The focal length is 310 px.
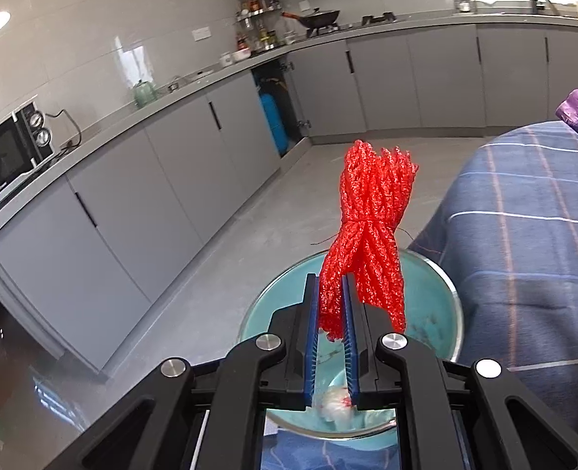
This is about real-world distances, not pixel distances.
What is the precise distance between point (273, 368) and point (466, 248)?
0.876 ft

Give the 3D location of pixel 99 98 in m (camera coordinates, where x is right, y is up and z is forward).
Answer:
(-1.105, 0.727, 1.372)

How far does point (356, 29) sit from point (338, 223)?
3.994 ft

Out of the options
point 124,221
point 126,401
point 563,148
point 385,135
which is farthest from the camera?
point 385,135

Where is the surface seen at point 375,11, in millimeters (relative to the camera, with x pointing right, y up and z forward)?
(612, 1685, 1806)

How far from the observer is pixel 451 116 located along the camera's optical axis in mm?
1607

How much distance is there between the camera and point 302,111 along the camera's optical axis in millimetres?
2099

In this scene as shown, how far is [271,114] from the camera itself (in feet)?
6.353

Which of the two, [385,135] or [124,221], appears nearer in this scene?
[124,221]

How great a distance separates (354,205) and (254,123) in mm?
1668

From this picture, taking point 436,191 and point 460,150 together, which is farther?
point 460,150

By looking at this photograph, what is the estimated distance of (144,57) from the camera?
154.7cm

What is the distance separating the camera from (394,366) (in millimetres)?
71

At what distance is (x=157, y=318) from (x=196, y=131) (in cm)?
87.0

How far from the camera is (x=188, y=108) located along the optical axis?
127.5 centimetres

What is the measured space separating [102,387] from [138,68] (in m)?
1.730

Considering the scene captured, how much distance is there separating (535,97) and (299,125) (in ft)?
5.470

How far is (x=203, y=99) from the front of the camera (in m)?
1.339

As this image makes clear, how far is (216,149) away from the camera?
146.1cm

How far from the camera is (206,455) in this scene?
0.045 m

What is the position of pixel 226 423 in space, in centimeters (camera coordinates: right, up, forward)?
(-1.4, -3.8, 5.3)

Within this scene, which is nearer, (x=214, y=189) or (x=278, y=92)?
(x=214, y=189)

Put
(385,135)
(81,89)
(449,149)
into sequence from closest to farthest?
(81,89) < (449,149) < (385,135)
